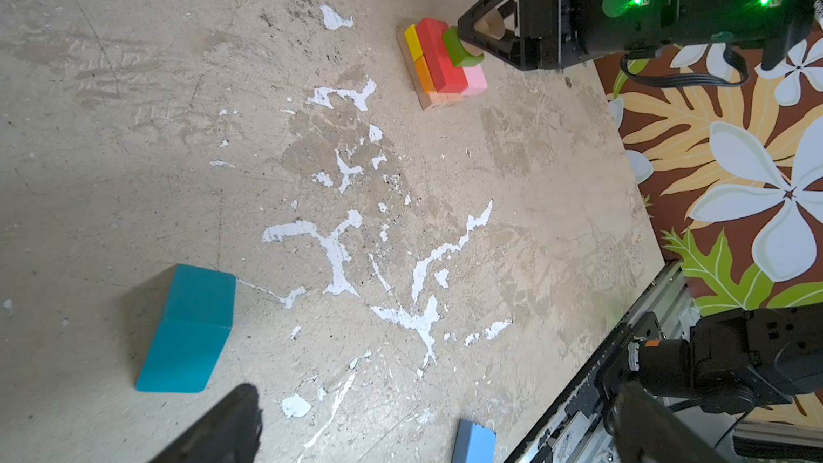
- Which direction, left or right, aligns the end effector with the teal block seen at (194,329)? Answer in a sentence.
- I'm going with left.
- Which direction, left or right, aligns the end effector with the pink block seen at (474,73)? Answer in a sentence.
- I'm going with right.
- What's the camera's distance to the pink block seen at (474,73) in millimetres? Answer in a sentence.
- It's roughly 343 mm from the lens.
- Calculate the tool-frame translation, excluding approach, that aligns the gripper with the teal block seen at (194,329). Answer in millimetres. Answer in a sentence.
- In the gripper's frame, pointing the fingers straight at the teal block seen at (194,329) calls for a shift of 114 mm left and 41 mm down.
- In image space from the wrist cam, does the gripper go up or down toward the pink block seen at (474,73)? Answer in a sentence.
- It has to go up to point at the pink block seen at (474,73).
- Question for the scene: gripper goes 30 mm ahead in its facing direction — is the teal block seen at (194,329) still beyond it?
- yes
